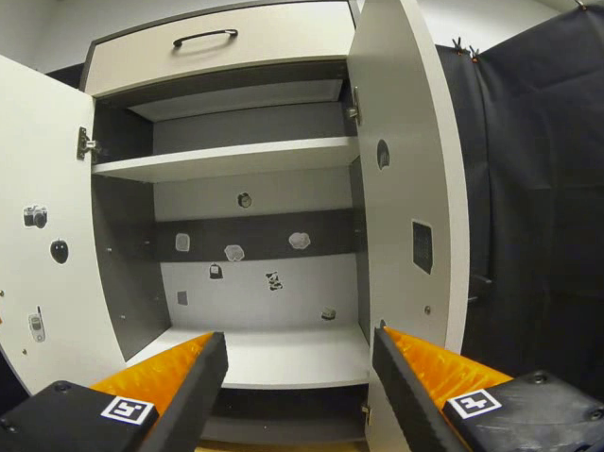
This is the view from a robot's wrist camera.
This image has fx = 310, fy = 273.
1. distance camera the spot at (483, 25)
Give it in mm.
999 millimetres
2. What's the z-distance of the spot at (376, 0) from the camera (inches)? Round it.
9 inches
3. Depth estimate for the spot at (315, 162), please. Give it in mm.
595 millimetres
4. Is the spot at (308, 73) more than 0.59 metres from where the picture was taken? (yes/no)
no
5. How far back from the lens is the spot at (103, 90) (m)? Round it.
0.40 metres
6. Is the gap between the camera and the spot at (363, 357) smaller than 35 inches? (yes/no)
yes
